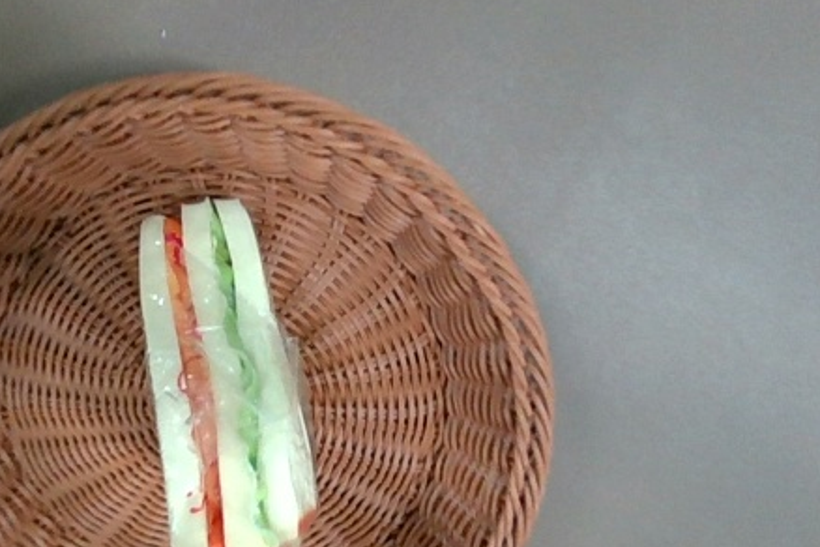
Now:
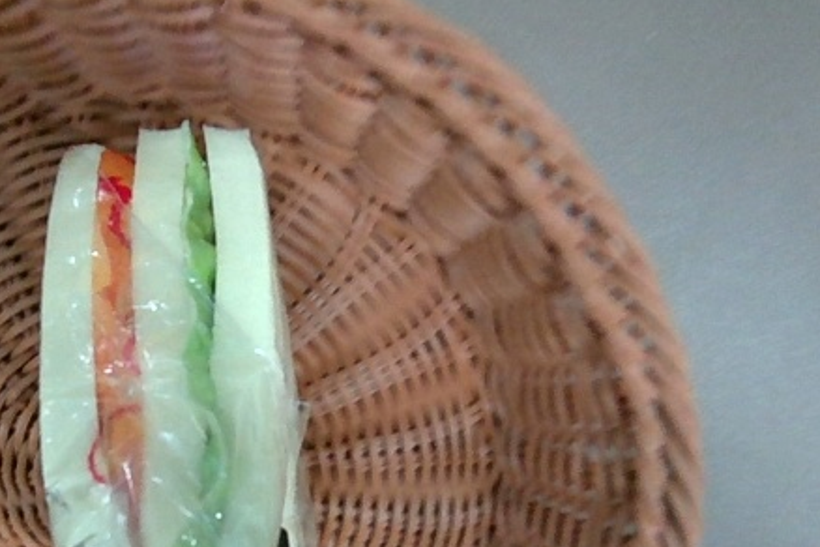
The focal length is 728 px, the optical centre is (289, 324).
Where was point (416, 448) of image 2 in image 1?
[388, 365]
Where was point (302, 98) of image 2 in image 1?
[288, 158]
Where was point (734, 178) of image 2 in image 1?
[577, 169]
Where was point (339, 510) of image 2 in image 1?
[343, 410]
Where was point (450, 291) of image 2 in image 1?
[397, 263]
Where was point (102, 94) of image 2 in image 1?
[166, 166]
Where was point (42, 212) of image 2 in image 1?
[136, 245]
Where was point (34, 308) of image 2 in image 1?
[137, 304]
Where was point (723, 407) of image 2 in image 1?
[591, 319]
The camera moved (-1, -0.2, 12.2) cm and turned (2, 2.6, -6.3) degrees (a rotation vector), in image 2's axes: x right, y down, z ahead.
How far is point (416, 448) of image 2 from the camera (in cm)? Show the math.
Match in image 1: (388, 365)
Lens distortion: small
Corrected for the turn = (388, 365) rotated by (-2, -2.6, 6.3) degrees = (348, 399)
Disparity in x = 348 - 416 = -68 px
Pixels from centre = 348 - 289 = 59 px
Depth = (focal length × move right - pixels from centre × move ahead) / disparity = (728 × (-1) - 59 × 12.2) / (-68) = (-728 - 719.8) / (-68) = -1447.8 / (-68) = 21.3 cm
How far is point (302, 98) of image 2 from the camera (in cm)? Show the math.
Match in image 1: (288, 158)
Lens distortion: small
Corrected for the turn = (288, 158) rotated by (-2, -2.6, 6.3) degrees = (272, 183)
Disparity in y = 183 - 98 = 85 px
Pixels from centre = 183 - 324 = -141 px
Depth = (focal length × move down - pixels from centre × move ahead) / disparity = (728 × (-0.2) - (-141) × 12.2) / 85 = (-145.6 - (-1720.2)) / 85 = 1574.6 / 85 = 18.5 cm
